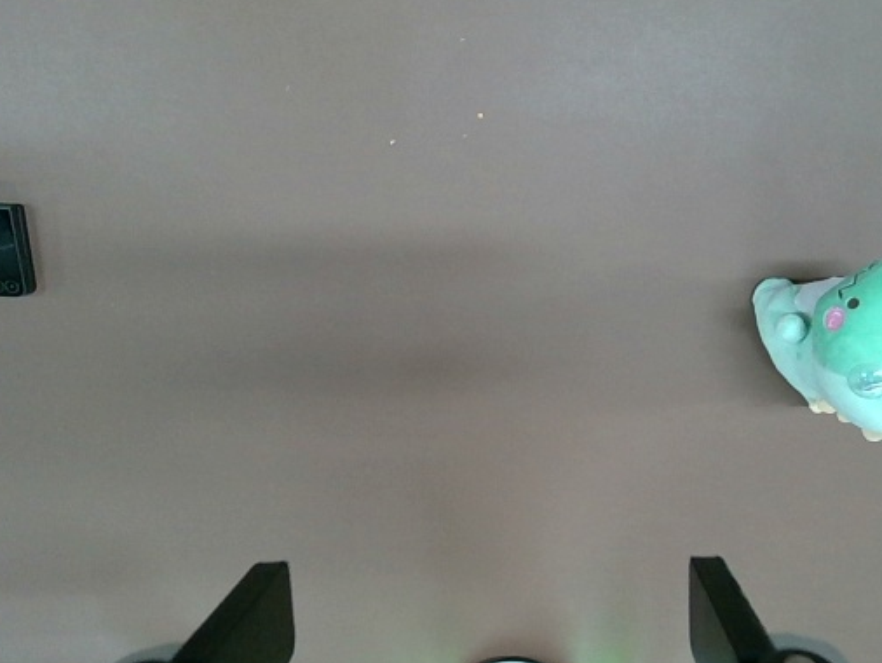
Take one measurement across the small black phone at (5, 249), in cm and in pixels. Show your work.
True size ≈ 8.3 cm
Edge pixels: (5, 205), (5, 295)
Size in pixels = 295 − 205 = 90 px
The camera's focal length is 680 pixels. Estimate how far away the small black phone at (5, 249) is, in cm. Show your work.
Distance from the camera = focal length × true size / size in pixels = 680 × 8.3 / 90 = 62.7 cm
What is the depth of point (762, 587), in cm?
70.4
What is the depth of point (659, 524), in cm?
68.5
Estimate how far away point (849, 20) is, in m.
0.557
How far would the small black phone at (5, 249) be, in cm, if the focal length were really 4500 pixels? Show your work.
Distance from the camera = focal length × true size / size in pixels = 4500 × 8.3 / 90 = 415.0 cm
